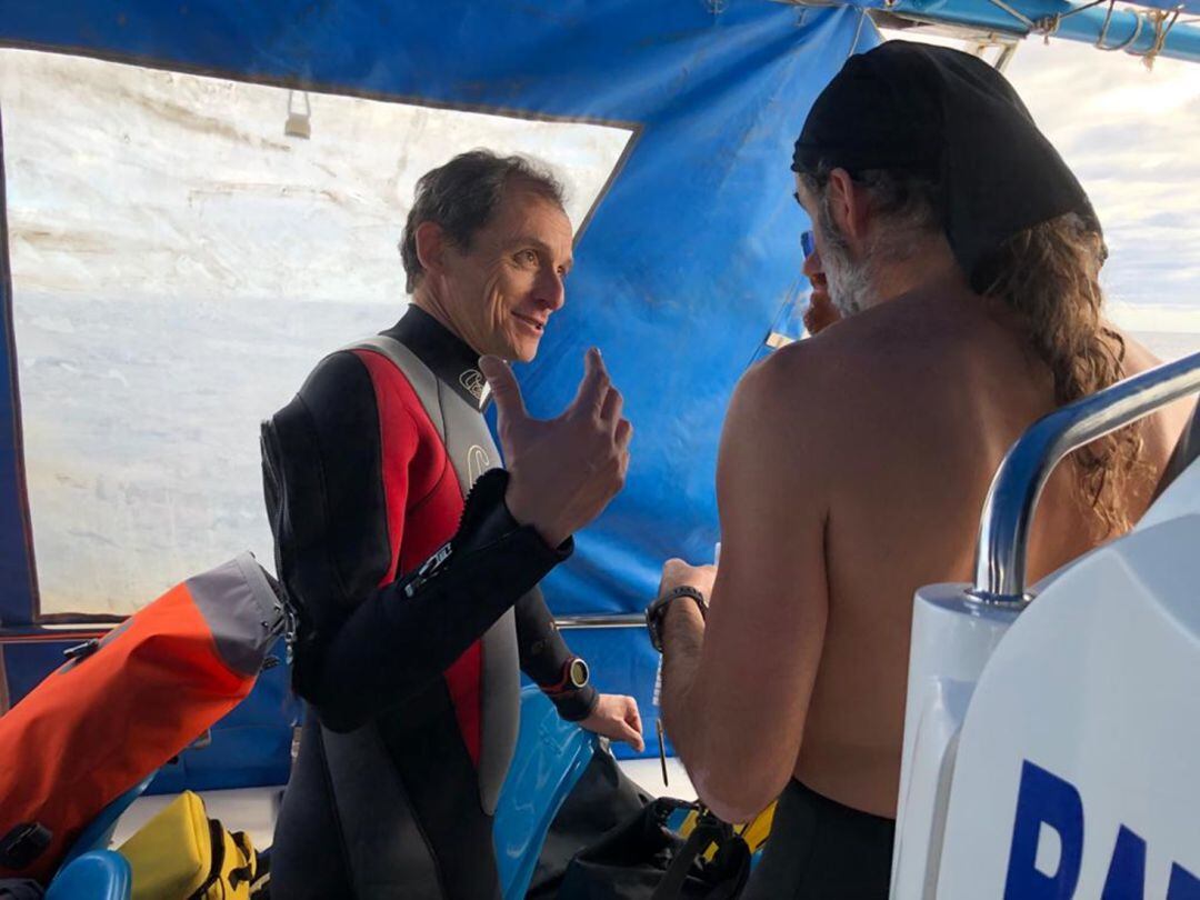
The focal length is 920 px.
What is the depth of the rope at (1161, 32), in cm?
255.5
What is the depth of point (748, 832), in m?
1.958
